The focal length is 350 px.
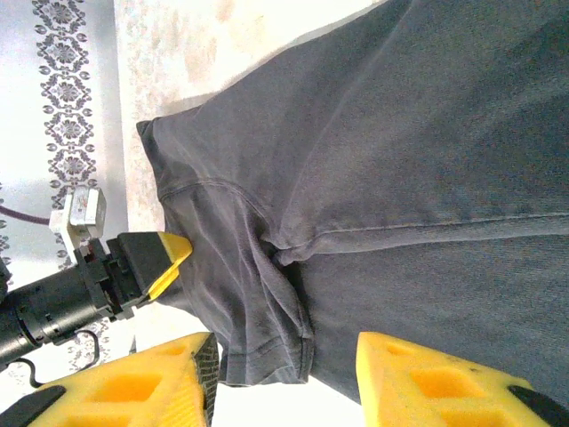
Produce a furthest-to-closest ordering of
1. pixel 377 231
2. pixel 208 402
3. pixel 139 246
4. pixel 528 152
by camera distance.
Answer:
pixel 139 246, pixel 377 231, pixel 528 152, pixel 208 402

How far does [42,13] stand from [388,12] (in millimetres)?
599

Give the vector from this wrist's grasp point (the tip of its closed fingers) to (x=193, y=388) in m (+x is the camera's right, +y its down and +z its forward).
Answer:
(-0.020, 0.000, -0.021)

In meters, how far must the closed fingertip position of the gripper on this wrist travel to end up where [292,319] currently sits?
0.143

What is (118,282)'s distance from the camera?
0.302 meters

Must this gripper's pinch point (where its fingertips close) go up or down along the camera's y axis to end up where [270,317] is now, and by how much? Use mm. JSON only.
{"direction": "down", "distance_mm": 37}

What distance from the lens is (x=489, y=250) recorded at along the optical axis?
0.150m

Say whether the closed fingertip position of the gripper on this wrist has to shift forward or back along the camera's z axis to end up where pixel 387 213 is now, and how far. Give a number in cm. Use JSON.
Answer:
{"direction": "forward", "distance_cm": 8.5}

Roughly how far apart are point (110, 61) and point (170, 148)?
1.194ft

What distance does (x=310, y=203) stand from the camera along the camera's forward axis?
0.686 ft

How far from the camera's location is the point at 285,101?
8.86 inches

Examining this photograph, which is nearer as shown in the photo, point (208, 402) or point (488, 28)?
point (208, 402)

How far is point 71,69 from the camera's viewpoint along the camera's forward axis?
0.565 meters

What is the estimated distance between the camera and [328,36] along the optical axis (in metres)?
0.196

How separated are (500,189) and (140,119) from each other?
0.478m

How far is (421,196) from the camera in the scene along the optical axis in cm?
16.3

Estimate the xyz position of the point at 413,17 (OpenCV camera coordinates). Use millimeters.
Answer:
(57, -88, 153)

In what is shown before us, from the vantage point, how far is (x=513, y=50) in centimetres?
12.8

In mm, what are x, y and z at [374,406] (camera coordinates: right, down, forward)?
(20, 42, 77)

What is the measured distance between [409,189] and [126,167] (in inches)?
20.69

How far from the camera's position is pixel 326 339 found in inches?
9.17

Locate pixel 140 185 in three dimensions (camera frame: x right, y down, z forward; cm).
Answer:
(-21.6, -4.8, 52.5)

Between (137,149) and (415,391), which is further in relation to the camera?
(137,149)

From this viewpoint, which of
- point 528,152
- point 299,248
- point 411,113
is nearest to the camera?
point 528,152

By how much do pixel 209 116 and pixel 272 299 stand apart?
0.157 metres

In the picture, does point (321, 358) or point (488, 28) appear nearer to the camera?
point (488, 28)

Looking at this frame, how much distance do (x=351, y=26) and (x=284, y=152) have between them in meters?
0.082
